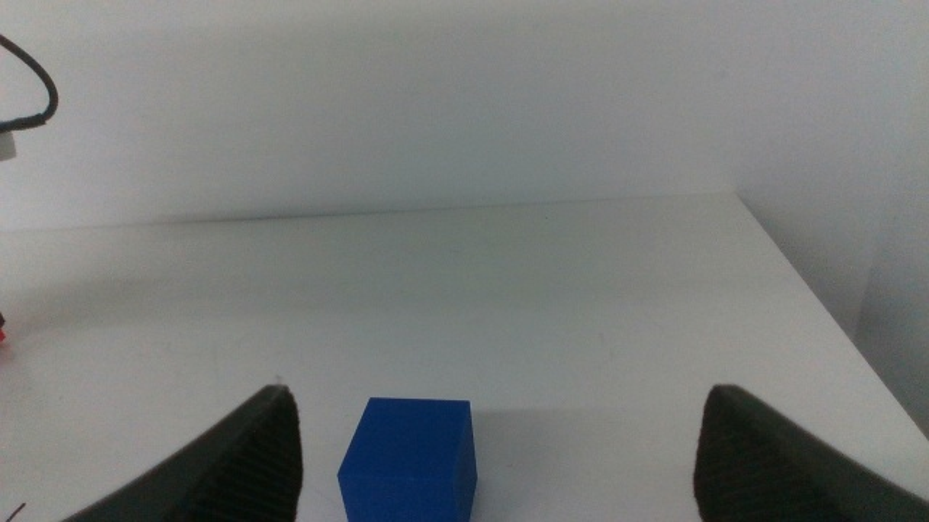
The TCP must translate sideways to align with the blue cube, by 2.9 cm left.
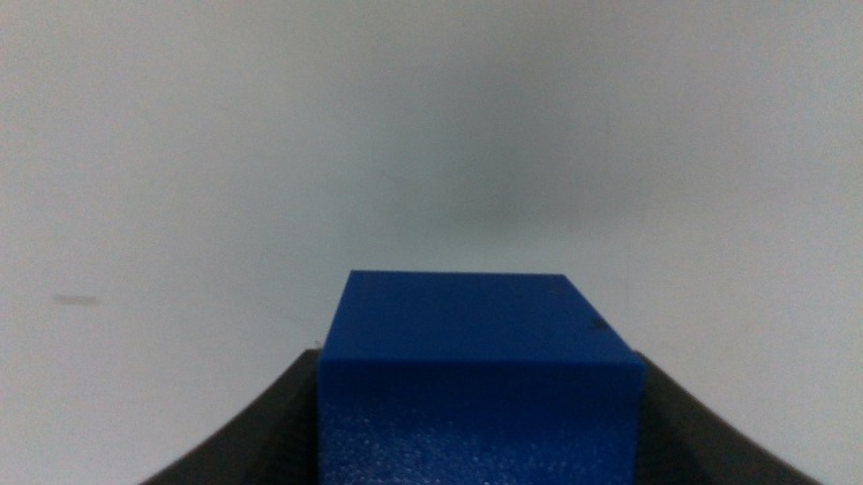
The TCP must translate sideways to align with the blue cube at (475, 364), by 0.2 cm right.
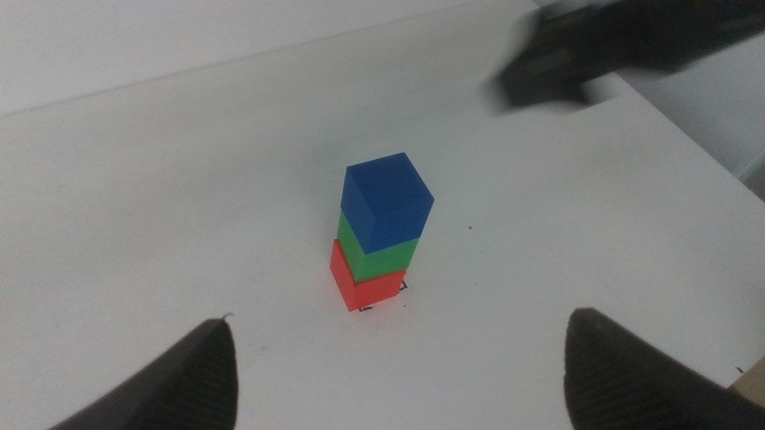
The TCP must translate sideways to align with the green cube at (374, 257), by 1.0 cm left.
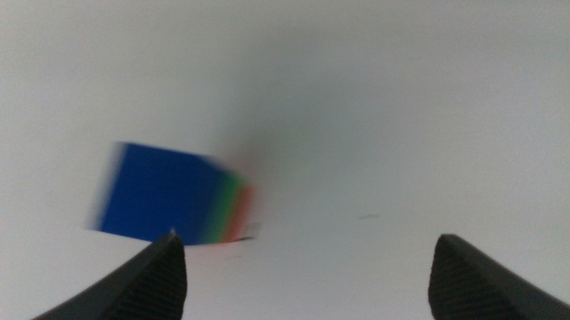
The TCP must translate sideways to align with the blue cube at (160, 192), by 7.9 cm left.
